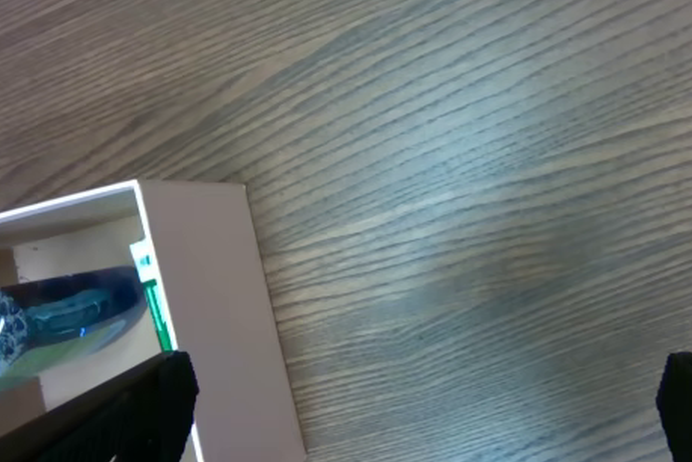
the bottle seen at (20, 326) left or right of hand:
left
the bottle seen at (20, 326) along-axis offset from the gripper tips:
12.5 centimeters
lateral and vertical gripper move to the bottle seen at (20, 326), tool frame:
left by 20.4 centimeters, then down by 8.9 centimeters
